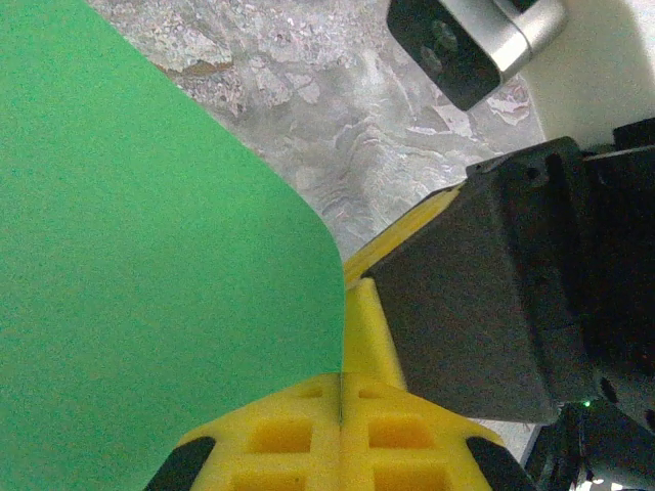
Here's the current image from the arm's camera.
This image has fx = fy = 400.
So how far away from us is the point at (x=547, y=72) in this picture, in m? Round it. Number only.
0.12

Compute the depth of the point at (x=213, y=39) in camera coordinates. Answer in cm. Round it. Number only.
14

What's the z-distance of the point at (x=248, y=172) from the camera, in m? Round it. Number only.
0.14

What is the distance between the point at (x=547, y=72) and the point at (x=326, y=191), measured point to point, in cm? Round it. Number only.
9

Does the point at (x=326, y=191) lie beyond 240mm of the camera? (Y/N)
N

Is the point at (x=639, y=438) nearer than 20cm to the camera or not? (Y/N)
N

